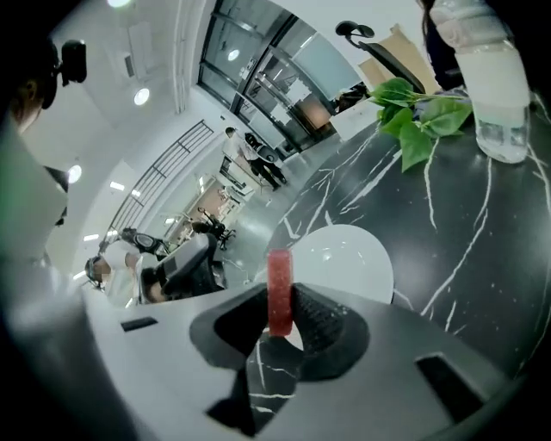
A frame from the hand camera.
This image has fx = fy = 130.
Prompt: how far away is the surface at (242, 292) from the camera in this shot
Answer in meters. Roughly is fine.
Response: Its depth is about 0.08 meters.

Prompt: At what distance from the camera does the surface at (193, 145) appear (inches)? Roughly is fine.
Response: Estimated at 151 inches.

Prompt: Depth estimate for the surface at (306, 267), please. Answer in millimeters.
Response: The surface at (306, 267) sits about 178 millimeters away.

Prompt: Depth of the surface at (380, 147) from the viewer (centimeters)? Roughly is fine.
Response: 21 centimeters, roughly.

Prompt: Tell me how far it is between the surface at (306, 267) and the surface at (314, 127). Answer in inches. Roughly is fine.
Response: It's about 152 inches.

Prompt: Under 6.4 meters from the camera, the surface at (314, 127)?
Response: Yes.

